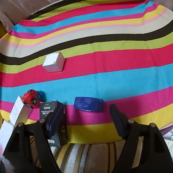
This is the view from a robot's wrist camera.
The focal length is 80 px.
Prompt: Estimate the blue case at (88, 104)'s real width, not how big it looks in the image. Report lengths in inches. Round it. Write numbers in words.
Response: One inch.

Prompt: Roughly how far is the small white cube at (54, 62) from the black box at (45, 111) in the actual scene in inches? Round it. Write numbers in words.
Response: Four inches.

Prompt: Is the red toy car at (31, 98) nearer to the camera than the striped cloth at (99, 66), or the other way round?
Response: The red toy car.

